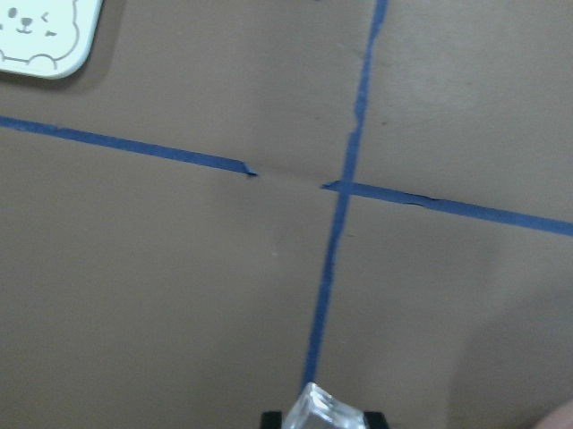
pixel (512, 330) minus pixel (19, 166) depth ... -6.1 centimetres
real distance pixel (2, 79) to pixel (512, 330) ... 48.7 centimetres
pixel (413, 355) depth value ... 31.5 centimetres
